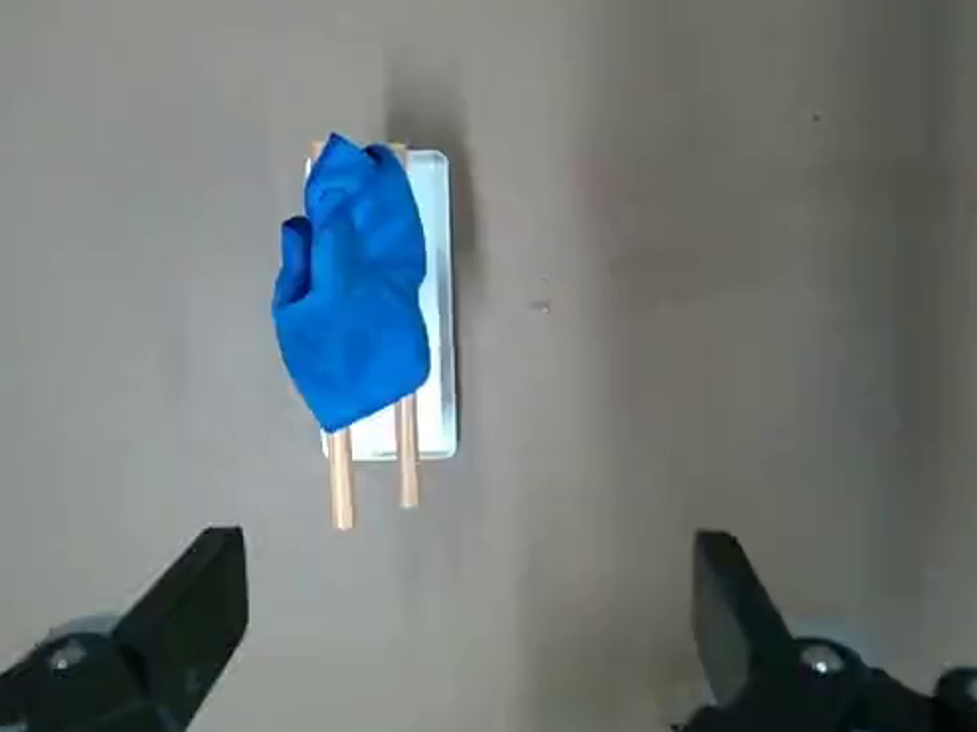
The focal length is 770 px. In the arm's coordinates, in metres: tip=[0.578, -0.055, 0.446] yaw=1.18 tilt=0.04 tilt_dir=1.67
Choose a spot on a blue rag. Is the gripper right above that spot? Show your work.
Blue rag: at (356, 309)
Where the gripper would land: (493, 297)
Error right in the image ≈ -0.074 m
Error up in the image ≈ 0.013 m
Image right, in the arm's axes = (cos(yaw), sin(yaw)) = (cos(1.18), sin(1.18)) = (0.381, 0.925)
Image up, in the arm's axes = (-sin(yaw), cos(yaw)) = (-0.925, 0.381)
Move = error right × image right + error up × image up = -0.074 × (0.381, 0.925) + 0.013 × (-0.925, 0.381) = (-0.040, -0.063) m
Goal = tip + move = (0.578, -0.055) + (-0.040, -0.063) = (0.538, -0.118) m
Length of the move = √((-0.040)² + (-0.063)²) = 0.075 m
Lined up (within 0.02 m)? 0.075 ≥ 0.02, so no
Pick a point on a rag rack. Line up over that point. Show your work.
Rag rack: at (408, 452)
Where the gripper would land: (493, 297)
Error right in the image ≈ -0.062 m
Error up in the image ≈ -0.107 m
Image right, in the arm's axes = (cos(yaw), sin(yaw)) = (cos(1.18), sin(1.18)) = (0.381, 0.925)
Image up, in the arm's axes = (-sin(yaw), cos(yaw)) = (-0.925, 0.381)
Move = error right × image right + error up × image up = -0.062 × (0.381, 0.925) + (-0.107) × (-0.925, 0.381) = (0.075, -0.098) m
Goal = tip + move = (0.578, -0.055) + (0.075, -0.098) = (0.653, -0.153) m
Length of the move = √(0.075² + (-0.098)²) = 0.123 m
Lined up before moving (within 0.02 m)? 0.123 ≥ 0.02, so no
